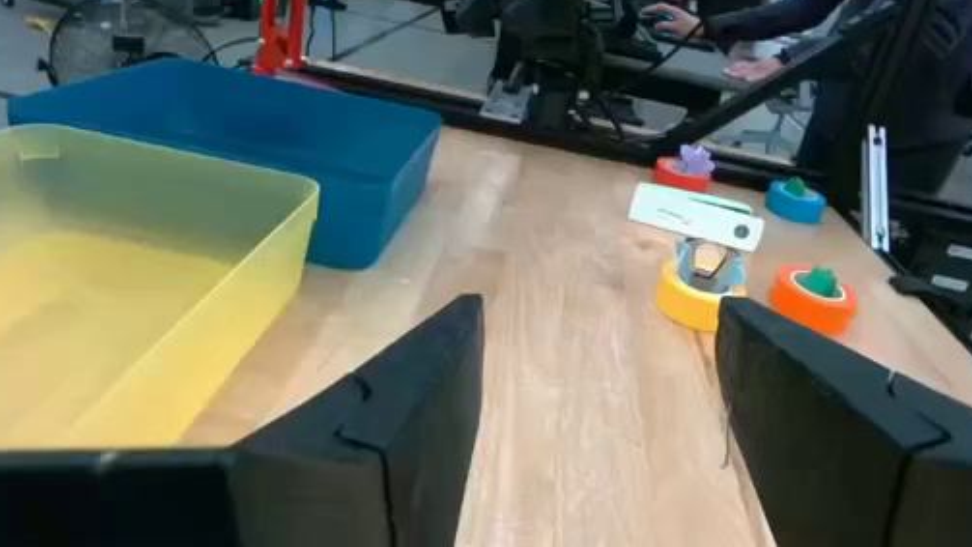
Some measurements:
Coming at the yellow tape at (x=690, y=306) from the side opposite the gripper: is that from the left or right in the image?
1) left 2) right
2) right

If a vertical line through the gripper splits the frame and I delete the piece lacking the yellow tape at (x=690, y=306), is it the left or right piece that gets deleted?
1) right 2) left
2) left

